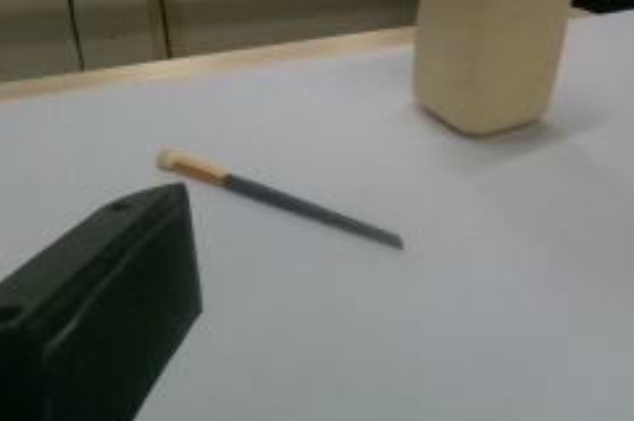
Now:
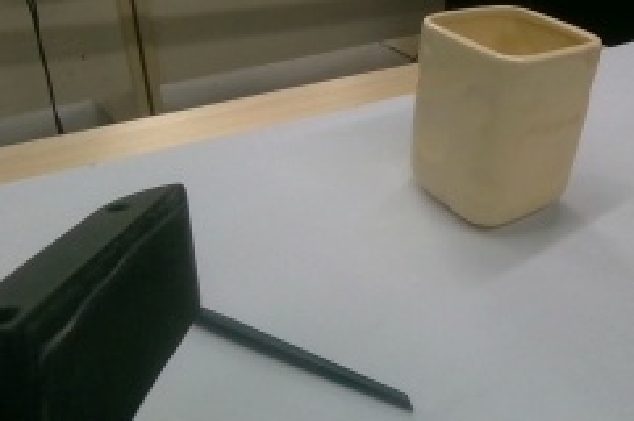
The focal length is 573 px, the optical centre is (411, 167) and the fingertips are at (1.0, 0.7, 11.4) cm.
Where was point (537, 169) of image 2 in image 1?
[520, 83]
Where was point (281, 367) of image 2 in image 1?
[291, 216]
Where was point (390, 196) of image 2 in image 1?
[393, 111]
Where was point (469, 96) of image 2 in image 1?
[461, 13]
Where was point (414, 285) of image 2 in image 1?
[410, 171]
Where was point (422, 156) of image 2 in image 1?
[421, 75]
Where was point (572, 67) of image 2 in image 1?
out of view
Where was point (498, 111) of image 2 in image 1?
[486, 24]
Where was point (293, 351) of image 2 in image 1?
[298, 203]
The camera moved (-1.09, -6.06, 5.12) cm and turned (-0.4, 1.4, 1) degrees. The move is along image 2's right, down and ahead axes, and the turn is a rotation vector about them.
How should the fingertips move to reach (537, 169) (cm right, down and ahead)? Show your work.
Same point in image 1: (520, 83)
Lens distortion: small
With the camera's turn undone = (520, 83) rotated by (0.4, -1.4, -1) degrees = (504, 78)
Shift in y = 78 - 169 = -91 px
Pixels from centre = 78 - 167 = -89 px
Depth = (focal length * move down - pixels from centre * move ahead) / shift = (573 * (-6.06) - (-89) * 5.12) / (-91) = (-3472.38 - (-455.68)) / (-91) = -3016.7 / (-91) = 33.2 cm
Right of the camera = (x - centre x) * depth / focal length = (537 - 411) * 33.2 / 573 = 7.3 cm
Down from the camera = (y - centre y) * depth / focal length = (169 - 167) * 33.2 / 573 = 0.1 cm
From the fingertips = (right, down, depth) - fingertips = (7.3, 0.1, 33.2) - (1.0, 0.7, 11.4) = (6.3, -0.6, 21.8) cm
Is that point where the fingertips would close? no
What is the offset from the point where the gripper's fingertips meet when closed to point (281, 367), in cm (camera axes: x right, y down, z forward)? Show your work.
Same point in image 1: (291, 216)
Lens distortion: small
With the camera's turn undone = (291, 216) rotated by (0.4, -1.4, -1) degrees = (277, 214)
Shift in y = 214 - 367 = -153 px
Pixels from centre = 214 - 167 = 47 px
Depth = (focal length * move down - pixels from centre * move ahead) / shift = (573 * (-6.06) - 47 * 5.12) / (-153) = (-3472.38 - 240.64) / (-153) = -3713.02 / (-153) = 24.3 cm
Right of the camera = (x - centre x) * depth / focal length = (281 - 411) * 24.3 / 573 = -5.5 cm
Down from the camera = (y - centre y) * depth / focal length = (367 - 167) * 24.3 / 573 = 8.5 cm
From the fingertips = (right, down, depth) - fingertips = (-5.5, 8.5, 24.3) - (1.0, 0.7, 11.4) = (-6.5, 7.8, 12.9) cm
Is that point where the fingertips would close? no
